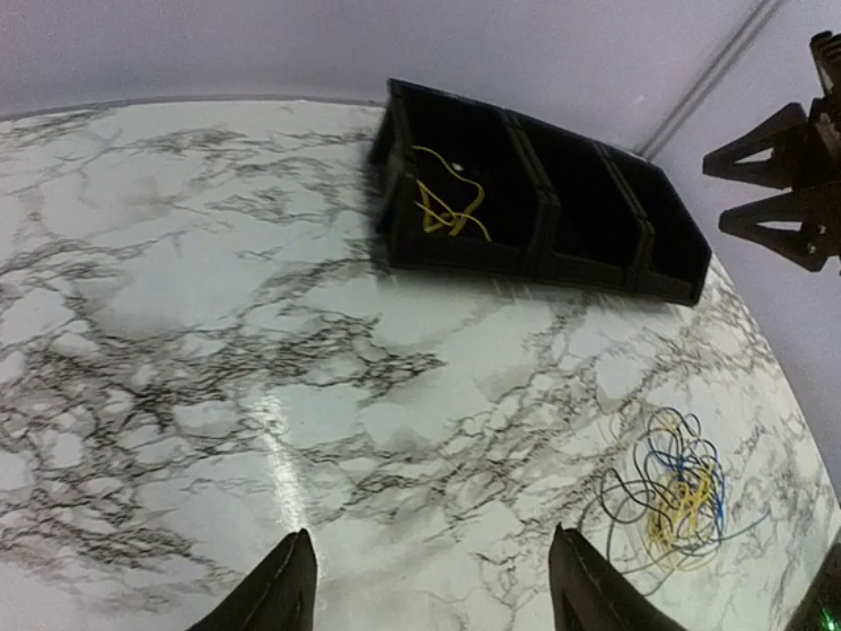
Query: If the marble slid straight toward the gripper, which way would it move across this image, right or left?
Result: right
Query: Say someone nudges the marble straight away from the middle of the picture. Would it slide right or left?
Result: left
